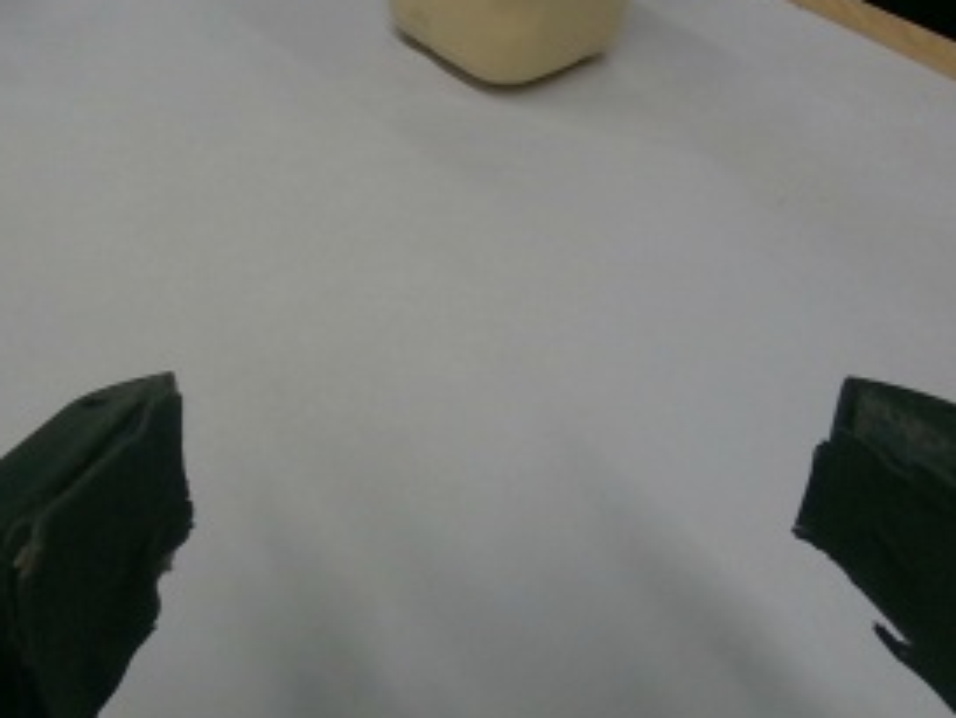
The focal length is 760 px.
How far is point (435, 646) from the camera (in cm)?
16.5
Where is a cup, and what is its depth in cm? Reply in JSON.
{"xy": [516, 12], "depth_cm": 28.4}
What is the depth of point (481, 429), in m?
0.203
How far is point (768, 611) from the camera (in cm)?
17.6
